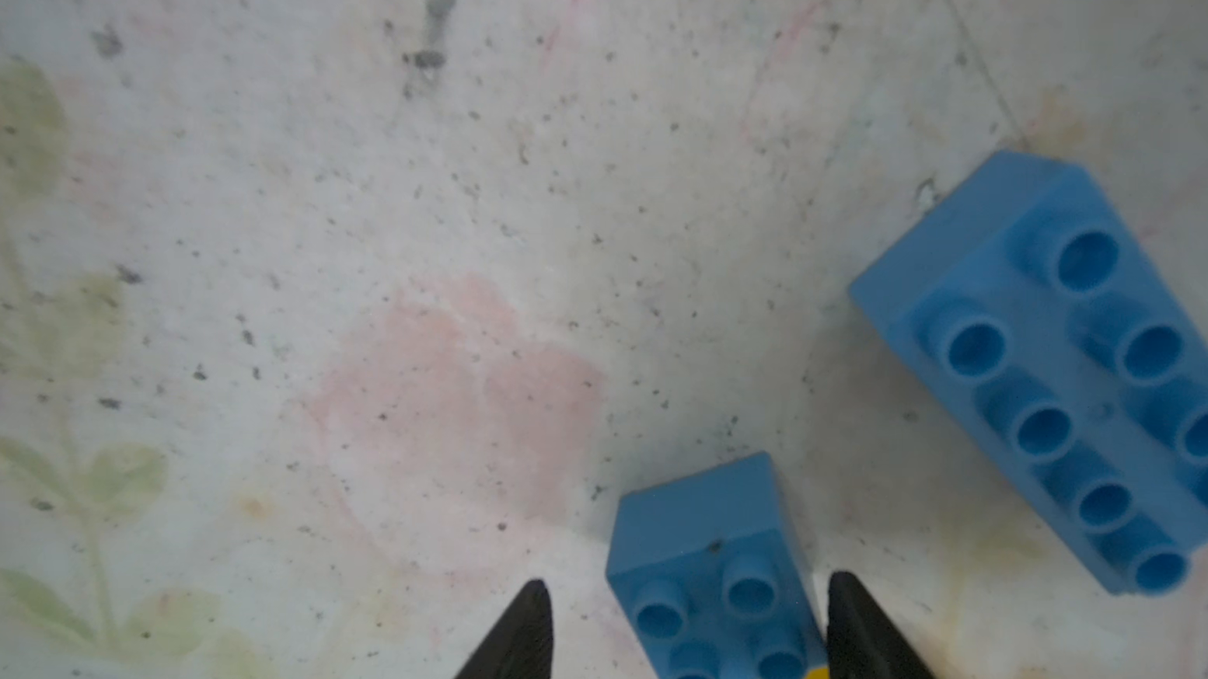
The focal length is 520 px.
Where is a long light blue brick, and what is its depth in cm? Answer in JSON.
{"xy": [1077, 373], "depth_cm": 7.7}
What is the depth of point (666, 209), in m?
0.09
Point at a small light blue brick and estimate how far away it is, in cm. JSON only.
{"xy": [711, 583], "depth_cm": 8.9}
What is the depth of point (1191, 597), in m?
0.11
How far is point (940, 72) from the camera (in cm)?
8.0
